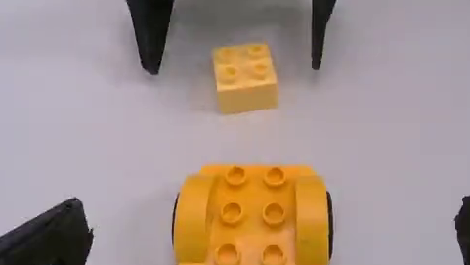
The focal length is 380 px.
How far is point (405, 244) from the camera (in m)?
0.16
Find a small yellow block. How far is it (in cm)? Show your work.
Location: (245, 75)
Edge pixels: (242, 46), (249, 111)
Size in the image = sqrt((249 - 242)**2 + (111 - 46)**2) = 65 px
True size ~ 3.9 cm
Distance = focal length * true size / size in the image = 380 * 3.9 / 65 = 22.8 cm
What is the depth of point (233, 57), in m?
0.22
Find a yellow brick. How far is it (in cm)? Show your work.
Location: (262, 215)
Edge pixels: (175, 238), (327, 238)
Size in the image = 327 - 175 = 152 px
True size ~ 5.5 cm
Distance = focal length * true size / size in the image = 380 * 5.5 / 152 = 13.8 cm
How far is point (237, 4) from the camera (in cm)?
29.2
